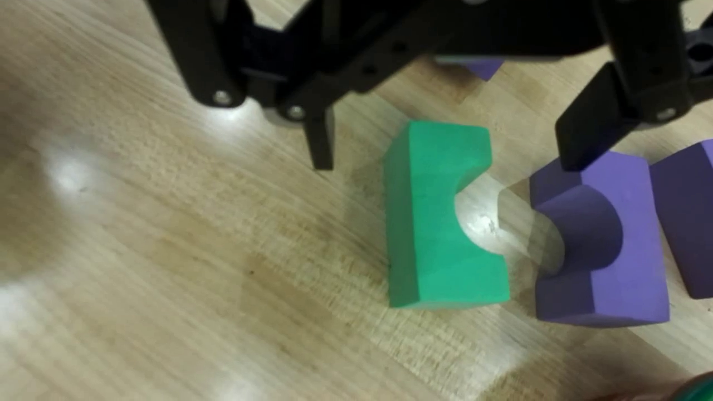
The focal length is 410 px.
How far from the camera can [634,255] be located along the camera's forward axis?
6.70 inches

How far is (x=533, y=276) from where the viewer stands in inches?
7.86

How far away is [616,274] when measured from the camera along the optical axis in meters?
0.166

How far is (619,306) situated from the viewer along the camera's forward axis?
163 mm

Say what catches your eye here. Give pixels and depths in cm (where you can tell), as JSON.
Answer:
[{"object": "purple arch block", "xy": [640, 251], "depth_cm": 17.1}, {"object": "small green arch block", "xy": [434, 223]}]

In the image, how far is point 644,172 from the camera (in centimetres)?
18.4

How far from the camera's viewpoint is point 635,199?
7.02 inches
